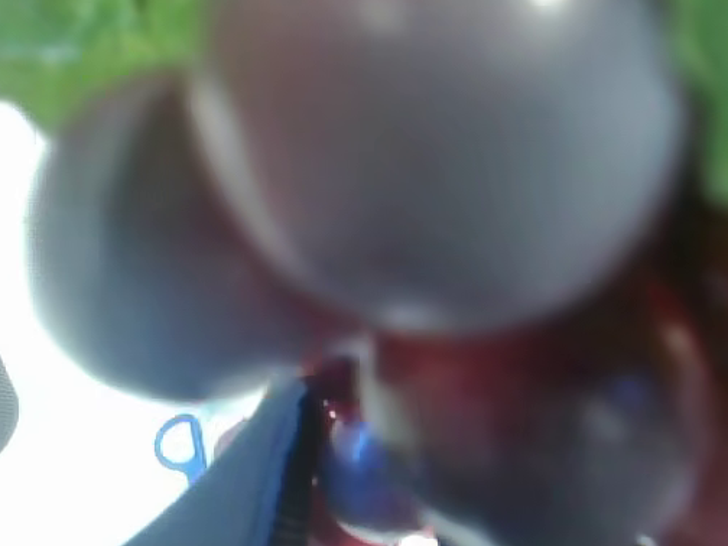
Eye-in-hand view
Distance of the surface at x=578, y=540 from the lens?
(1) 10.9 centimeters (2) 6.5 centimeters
2
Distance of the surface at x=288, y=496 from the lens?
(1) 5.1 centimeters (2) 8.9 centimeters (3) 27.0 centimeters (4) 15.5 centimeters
2
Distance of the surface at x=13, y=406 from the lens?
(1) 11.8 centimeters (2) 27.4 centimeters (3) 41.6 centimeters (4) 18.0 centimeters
3
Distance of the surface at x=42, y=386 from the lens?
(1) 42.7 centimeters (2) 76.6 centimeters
1
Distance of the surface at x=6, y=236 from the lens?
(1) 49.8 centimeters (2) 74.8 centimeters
1
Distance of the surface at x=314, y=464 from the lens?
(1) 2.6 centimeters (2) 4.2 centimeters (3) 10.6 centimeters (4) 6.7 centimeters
3
